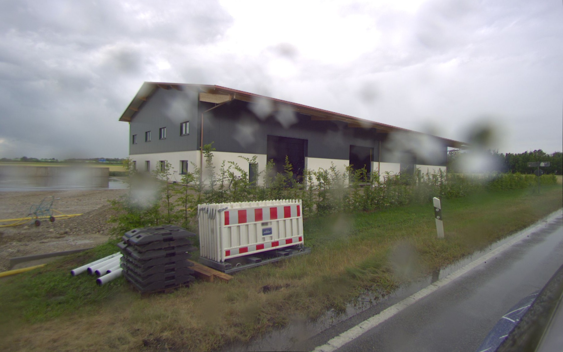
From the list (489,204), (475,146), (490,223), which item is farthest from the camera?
(475,146)

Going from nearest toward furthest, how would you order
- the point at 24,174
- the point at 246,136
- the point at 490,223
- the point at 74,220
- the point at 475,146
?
the point at 490,223 < the point at 74,220 < the point at 246,136 < the point at 24,174 < the point at 475,146

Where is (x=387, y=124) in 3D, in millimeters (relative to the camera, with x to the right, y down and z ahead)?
(12798, -5434, 34023)

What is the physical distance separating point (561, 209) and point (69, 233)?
19.1 metres

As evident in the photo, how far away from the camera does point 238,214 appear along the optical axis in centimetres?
556

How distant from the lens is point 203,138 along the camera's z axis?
81.4ft

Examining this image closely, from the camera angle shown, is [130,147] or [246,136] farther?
[130,147]

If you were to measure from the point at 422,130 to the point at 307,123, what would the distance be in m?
18.7

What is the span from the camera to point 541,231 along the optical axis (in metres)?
7.61

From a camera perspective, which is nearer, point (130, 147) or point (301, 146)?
point (130, 147)

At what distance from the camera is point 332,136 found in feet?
118

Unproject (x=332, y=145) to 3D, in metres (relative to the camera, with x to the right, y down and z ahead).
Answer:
(6.85, -3.28, 36.04)

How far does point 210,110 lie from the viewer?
2513 cm

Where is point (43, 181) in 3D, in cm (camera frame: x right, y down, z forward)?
(-2882, 104, 3579)

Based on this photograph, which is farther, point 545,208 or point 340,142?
point 340,142

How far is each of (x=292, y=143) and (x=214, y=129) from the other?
37.4 m

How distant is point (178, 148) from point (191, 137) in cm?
296

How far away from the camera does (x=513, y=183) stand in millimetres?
28484

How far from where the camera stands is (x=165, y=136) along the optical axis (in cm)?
2992

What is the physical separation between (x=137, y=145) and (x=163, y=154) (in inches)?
373

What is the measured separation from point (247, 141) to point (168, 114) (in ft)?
29.4

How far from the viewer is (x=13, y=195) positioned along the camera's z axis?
629 inches

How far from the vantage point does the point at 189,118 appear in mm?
25602
